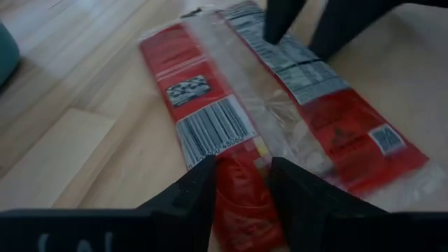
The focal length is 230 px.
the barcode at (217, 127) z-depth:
112 mm
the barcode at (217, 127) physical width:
35 mm
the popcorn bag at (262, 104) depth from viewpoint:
116 mm
